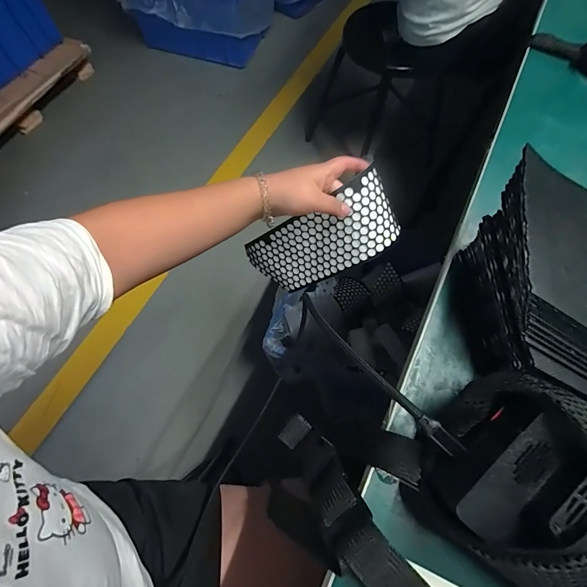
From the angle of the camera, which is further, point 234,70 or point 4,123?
point 234,70

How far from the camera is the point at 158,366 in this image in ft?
3.13

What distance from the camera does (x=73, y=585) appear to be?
0.18 metres

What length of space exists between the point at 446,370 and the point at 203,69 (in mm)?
1727

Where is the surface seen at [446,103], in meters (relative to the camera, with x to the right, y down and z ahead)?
(0.457, -0.570, 0.970)

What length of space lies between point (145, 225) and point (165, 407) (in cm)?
75.4

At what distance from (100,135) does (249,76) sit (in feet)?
2.39

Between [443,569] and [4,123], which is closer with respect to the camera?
[443,569]

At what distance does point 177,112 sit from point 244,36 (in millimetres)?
431

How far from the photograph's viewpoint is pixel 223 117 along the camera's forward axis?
1.55 meters

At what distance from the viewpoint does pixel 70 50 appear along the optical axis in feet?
4.34

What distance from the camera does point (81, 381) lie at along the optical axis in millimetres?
968

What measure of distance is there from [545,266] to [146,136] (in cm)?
172.9

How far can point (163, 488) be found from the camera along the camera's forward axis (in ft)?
1.33

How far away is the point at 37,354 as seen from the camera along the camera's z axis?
0.24 metres

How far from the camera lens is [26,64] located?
4.566 ft

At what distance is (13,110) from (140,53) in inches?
22.55

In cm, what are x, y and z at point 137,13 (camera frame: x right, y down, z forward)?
(-65.8, -118.0, 136.5)

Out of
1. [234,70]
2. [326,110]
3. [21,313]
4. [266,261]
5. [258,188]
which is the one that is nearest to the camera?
[21,313]

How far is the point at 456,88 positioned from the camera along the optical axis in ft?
3.01

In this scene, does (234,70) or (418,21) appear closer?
(418,21)

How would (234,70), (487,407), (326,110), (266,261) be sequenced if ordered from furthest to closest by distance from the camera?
(234,70)
(326,110)
(266,261)
(487,407)

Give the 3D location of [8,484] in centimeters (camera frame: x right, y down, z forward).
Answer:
(-16.2, 10.9, 18.4)
